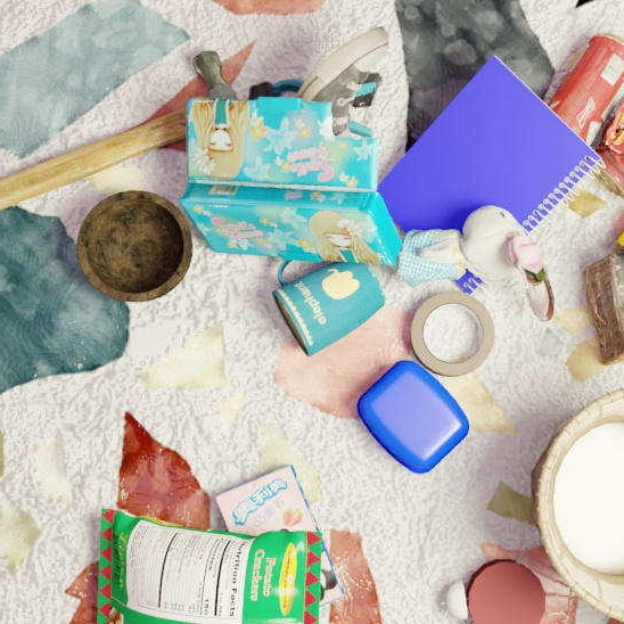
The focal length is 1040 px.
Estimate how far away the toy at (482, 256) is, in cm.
113.1
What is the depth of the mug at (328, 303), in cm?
114.1
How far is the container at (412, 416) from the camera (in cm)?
114.1
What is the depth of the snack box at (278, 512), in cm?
112.7
